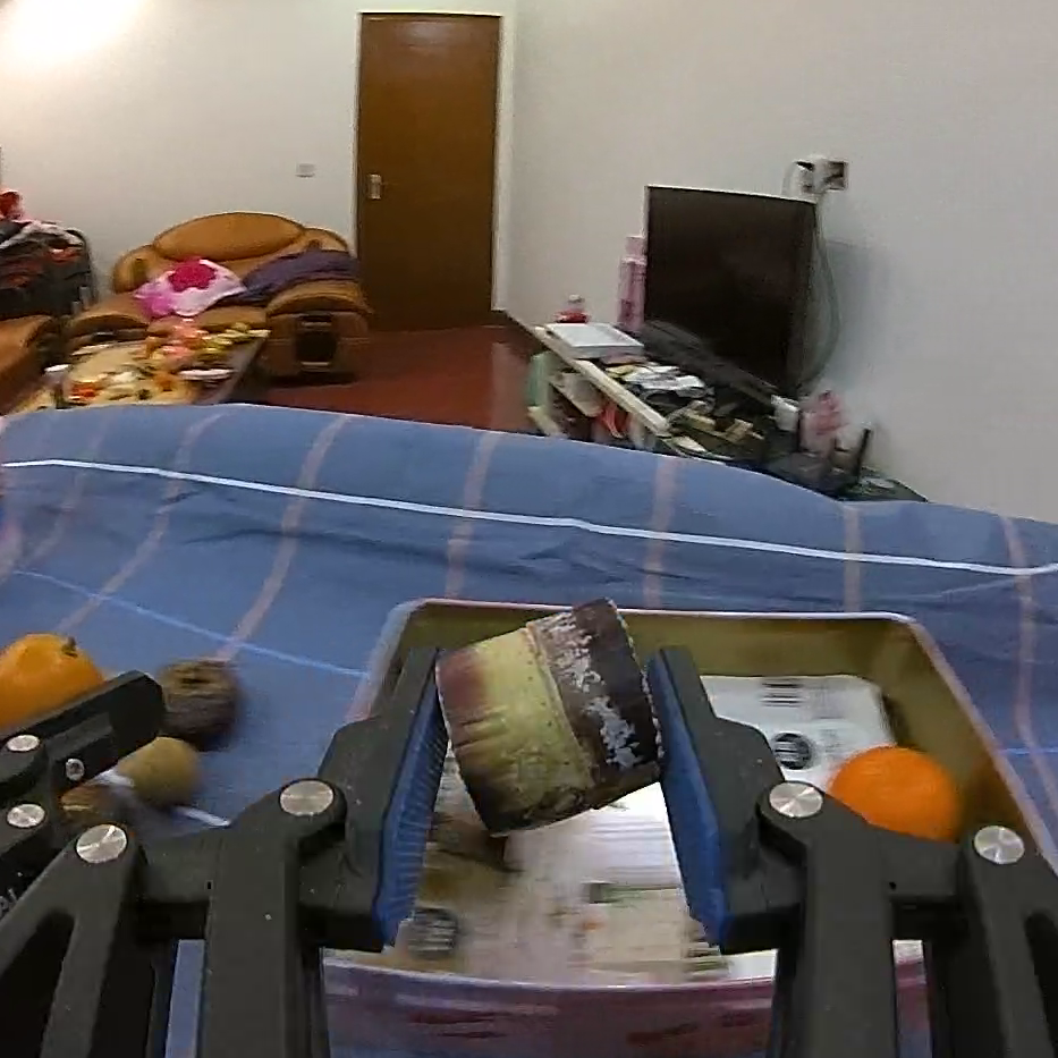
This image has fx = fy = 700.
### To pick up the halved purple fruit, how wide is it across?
31 mm

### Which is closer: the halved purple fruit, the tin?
the halved purple fruit

